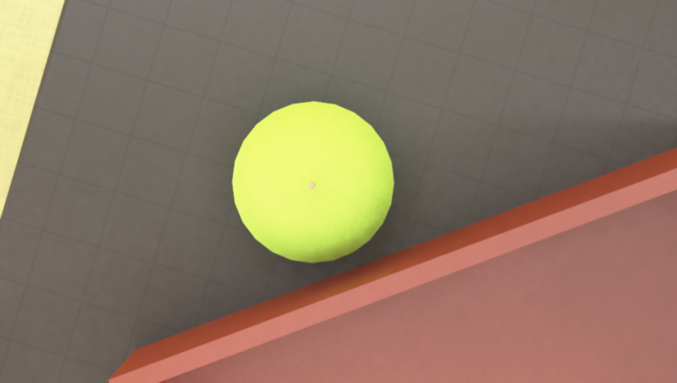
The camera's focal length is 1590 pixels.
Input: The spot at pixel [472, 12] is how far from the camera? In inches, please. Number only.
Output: 24.9
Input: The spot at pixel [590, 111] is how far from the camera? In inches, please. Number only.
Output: 25.0
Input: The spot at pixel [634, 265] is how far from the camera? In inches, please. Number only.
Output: 25.0
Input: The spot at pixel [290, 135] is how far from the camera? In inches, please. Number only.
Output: 23.0
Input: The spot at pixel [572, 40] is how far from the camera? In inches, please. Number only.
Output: 24.9
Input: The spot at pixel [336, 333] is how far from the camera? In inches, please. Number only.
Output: 25.0
